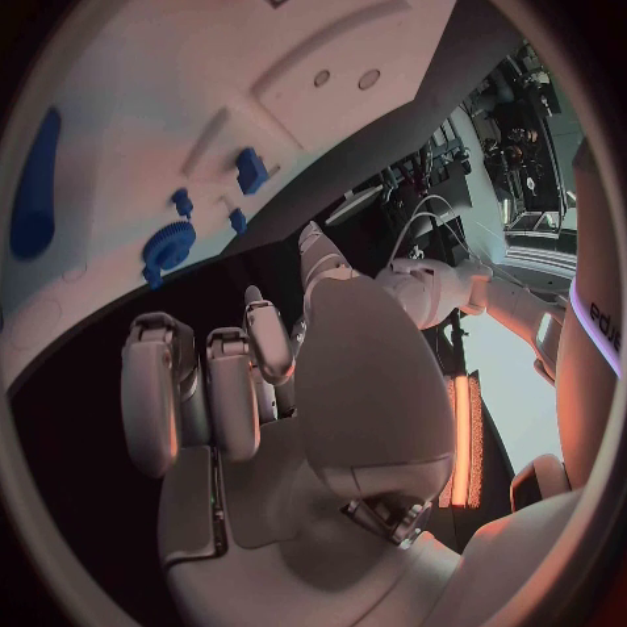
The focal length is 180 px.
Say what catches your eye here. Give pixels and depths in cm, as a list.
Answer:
- blue gear (168,246): 13.4 cm

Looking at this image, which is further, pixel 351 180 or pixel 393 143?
pixel 351 180

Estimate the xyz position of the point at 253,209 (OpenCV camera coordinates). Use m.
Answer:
(-0.091, -0.126, 0.241)

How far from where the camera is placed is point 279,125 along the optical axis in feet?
0.356

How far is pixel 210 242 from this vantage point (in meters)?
0.237

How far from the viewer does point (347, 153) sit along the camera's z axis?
24.6 cm

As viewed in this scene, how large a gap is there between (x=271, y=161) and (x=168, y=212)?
10.3cm

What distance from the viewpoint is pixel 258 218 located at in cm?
30.2

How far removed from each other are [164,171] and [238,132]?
5.4 cm

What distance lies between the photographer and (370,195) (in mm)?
1343

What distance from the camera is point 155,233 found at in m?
0.119

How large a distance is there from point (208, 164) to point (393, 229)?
98.39 inches

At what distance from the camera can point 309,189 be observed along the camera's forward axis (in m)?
0.325

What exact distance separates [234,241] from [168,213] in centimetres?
22.0

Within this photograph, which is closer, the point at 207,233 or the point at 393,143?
the point at 207,233

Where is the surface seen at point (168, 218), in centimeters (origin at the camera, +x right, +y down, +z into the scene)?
(-13.1, -6.9, 11.9)

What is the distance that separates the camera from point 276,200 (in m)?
0.272

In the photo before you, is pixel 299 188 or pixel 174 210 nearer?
pixel 174 210
